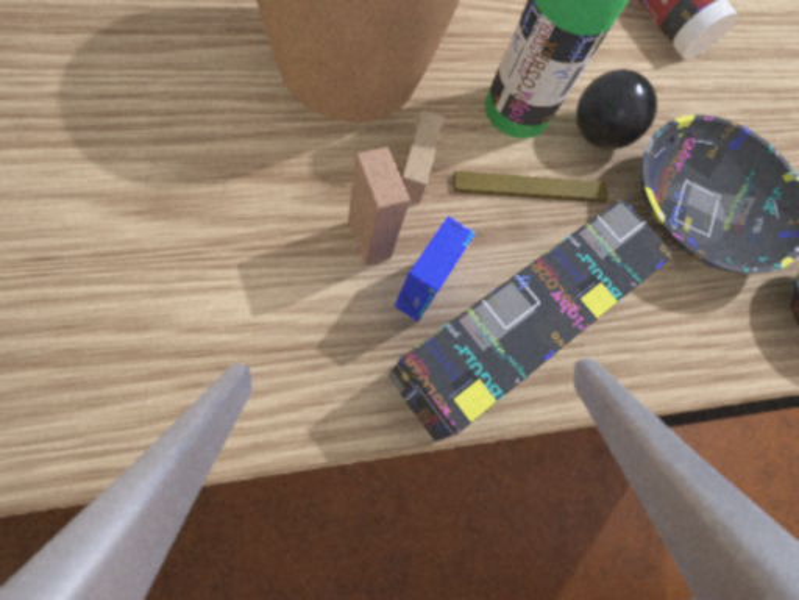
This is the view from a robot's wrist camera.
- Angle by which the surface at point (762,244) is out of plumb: 47°
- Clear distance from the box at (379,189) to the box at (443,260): 20 mm
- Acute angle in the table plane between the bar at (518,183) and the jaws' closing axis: 1°
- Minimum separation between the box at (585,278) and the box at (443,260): 17 mm
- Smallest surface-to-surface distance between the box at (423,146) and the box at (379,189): 22 mm
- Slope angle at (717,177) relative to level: 36°
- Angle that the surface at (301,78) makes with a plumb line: 10°
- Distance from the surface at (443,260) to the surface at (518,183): 126 mm
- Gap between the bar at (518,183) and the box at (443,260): 56 mm
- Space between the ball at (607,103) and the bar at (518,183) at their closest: 25 mm
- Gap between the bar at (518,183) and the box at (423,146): 18 mm
